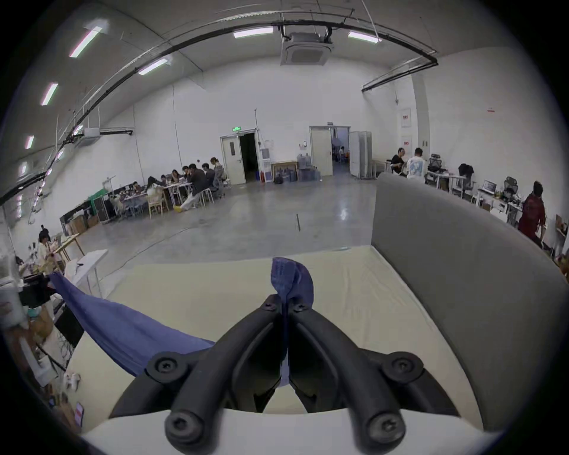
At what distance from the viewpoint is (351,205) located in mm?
3383

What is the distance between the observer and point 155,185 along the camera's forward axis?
12.703ft

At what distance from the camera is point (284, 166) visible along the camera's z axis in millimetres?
6051

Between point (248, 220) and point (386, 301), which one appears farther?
point (248, 220)

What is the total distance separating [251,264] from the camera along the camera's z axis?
1040 millimetres

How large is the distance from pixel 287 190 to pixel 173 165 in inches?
204.94

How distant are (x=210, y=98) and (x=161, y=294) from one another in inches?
284.81

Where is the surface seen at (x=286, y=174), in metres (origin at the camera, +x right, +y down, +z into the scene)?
(0.075, -1.952, 6.017)

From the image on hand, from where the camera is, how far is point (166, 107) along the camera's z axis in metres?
4.784

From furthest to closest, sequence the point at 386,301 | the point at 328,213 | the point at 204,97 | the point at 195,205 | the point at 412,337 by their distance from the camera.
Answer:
1. the point at 204,97
2. the point at 195,205
3. the point at 328,213
4. the point at 386,301
5. the point at 412,337

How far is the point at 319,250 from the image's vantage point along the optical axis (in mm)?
1968

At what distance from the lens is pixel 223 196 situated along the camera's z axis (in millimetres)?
5194

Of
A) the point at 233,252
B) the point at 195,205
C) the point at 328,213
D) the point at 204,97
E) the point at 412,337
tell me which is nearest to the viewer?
the point at 412,337

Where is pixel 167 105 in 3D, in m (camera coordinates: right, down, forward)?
(-4.929, -5.192, 4.735)

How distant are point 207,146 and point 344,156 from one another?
6.003 m

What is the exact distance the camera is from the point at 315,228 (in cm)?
254.9

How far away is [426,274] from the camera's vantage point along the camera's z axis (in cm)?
54.3

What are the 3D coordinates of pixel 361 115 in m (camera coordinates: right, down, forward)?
(3.238, -4.748, 5.592)

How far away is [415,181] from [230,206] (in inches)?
159.33

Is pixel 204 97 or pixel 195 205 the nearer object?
pixel 195 205

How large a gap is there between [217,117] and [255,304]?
704.3 cm

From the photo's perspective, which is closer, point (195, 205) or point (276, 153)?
point (195, 205)

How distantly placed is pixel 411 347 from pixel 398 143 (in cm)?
865.4
